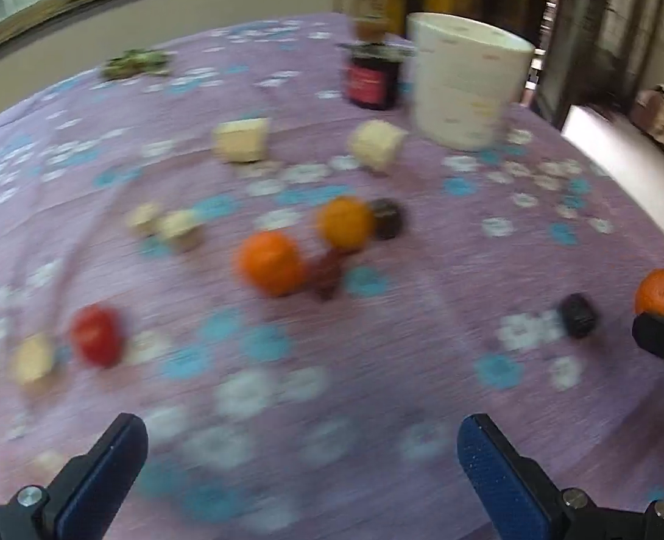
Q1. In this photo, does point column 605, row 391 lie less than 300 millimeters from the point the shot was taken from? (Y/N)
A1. Y

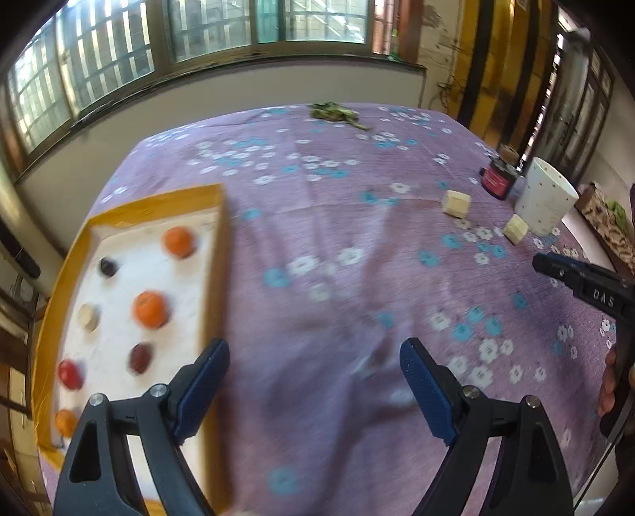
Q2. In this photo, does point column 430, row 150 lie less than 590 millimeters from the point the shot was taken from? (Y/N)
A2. Y

